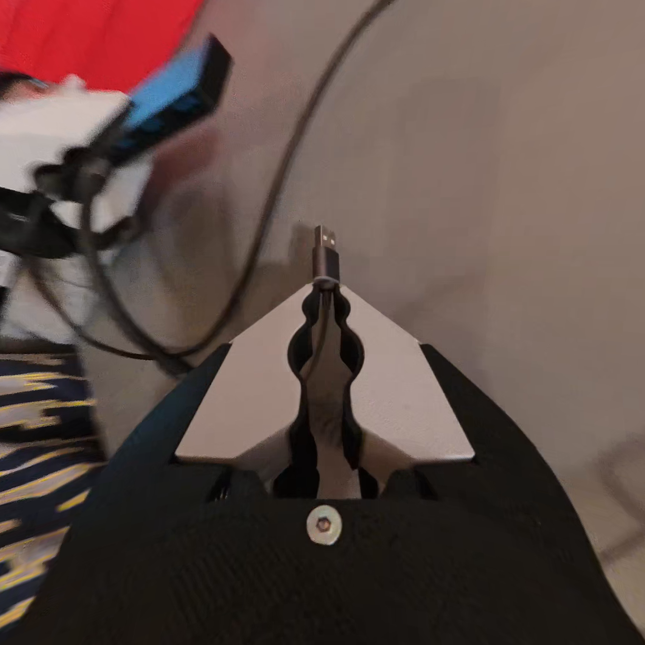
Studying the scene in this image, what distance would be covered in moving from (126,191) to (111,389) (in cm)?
21.3

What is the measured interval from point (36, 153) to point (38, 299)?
21.4cm

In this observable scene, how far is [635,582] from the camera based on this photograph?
4.17 inches

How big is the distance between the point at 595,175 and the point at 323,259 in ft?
0.372

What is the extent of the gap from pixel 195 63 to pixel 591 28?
157 mm

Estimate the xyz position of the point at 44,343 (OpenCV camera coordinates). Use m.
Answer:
(-0.315, 0.023, 0.353)

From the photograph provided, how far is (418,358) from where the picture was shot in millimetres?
91

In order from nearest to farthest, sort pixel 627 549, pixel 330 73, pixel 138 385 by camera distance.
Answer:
1. pixel 627 549
2. pixel 330 73
3. pixel 138 385

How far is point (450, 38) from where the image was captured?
0.147 m

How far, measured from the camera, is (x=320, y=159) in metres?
0.186

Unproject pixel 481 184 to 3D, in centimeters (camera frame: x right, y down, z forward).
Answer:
(7.3, -6.4, 13.7)

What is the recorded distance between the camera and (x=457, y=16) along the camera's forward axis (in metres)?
0.145

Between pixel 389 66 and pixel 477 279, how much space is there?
0.130 metres

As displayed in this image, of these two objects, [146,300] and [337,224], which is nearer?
[337,224]

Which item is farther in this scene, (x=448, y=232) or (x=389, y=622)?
(x=448, y=232)

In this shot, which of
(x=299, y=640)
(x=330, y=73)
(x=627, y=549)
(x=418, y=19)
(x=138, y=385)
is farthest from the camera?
(x=138, y=385)

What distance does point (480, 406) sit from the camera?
0.248 feet

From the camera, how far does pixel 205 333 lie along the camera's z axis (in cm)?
23.4

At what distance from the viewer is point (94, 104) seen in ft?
0.424

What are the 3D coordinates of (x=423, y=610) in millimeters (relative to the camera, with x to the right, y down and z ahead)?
(14, 39, 42)

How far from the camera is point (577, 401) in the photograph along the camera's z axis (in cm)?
11.6

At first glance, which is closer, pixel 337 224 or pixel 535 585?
pixel 535 585

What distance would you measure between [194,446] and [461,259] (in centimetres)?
13.0
